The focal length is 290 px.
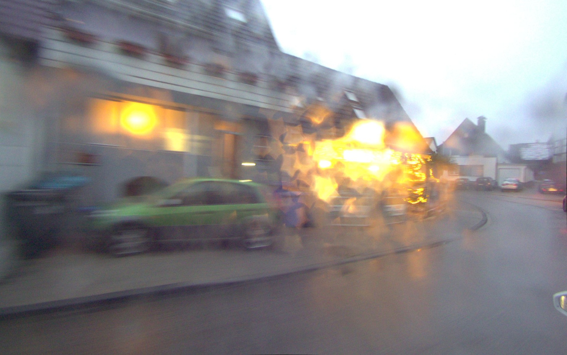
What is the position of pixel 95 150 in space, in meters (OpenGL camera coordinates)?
(-4.99, 0.73, -7.62)

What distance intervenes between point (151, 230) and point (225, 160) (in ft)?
12.4

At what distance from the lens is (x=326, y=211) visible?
9.04m

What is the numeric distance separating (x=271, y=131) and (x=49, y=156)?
6.32 meters

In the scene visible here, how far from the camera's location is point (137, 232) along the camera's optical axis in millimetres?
5263

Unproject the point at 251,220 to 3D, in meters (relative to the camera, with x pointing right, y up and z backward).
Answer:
(-0.71, -0.83, -6.07)

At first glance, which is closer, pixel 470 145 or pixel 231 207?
pixel 231 207

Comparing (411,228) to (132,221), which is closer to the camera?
(132,221)

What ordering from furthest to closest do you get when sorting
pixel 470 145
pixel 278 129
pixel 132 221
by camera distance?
pixel 470 145
pixel 278 129
pixel 132 221

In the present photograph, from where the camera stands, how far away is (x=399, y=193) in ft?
33.7

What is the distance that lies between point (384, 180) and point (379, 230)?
62.6 inches

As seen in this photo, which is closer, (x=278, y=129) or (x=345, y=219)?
(x=345, y=219)

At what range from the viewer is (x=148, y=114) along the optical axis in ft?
27.5

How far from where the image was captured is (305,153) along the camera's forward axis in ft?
29.9

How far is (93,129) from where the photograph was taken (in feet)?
25.3

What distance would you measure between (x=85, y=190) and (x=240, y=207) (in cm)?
419

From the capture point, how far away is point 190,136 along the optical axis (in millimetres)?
8447

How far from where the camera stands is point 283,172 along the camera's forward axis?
10402 millimetres

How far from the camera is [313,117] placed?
1331 centimetres

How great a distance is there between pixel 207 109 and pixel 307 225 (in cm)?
463

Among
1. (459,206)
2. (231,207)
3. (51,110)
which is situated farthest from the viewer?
(459,206)

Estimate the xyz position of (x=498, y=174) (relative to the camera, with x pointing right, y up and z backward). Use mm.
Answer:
(28873, 611, -39364)

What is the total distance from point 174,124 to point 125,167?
182cm
